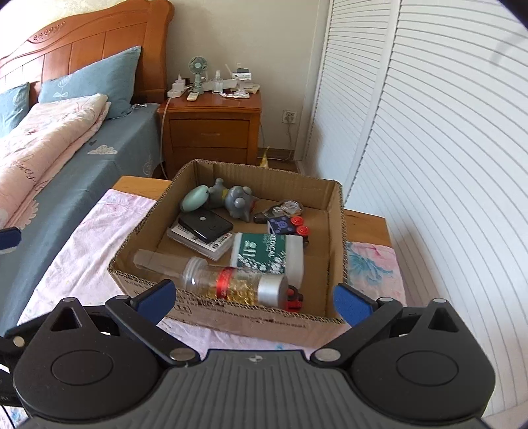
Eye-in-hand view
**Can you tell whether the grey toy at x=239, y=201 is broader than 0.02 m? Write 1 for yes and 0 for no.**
1

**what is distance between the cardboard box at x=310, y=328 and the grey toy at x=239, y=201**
0.213 m

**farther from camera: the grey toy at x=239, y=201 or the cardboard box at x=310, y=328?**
the grey toy

